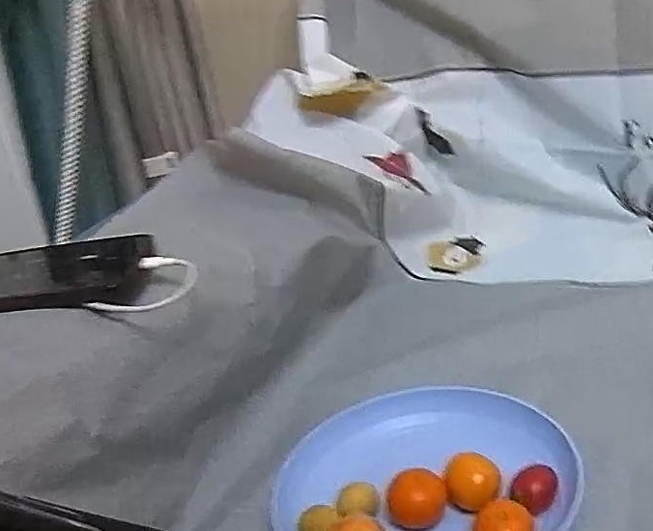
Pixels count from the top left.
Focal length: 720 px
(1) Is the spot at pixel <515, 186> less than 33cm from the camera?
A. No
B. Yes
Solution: A. No
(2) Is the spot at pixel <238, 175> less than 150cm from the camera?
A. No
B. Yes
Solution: B. Yes
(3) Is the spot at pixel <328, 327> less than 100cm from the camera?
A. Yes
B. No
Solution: A. Yes
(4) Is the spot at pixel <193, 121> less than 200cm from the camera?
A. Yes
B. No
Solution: A. Yes
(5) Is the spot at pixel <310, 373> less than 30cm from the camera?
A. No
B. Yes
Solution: A. No
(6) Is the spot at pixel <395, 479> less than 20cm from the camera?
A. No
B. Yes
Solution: A. No
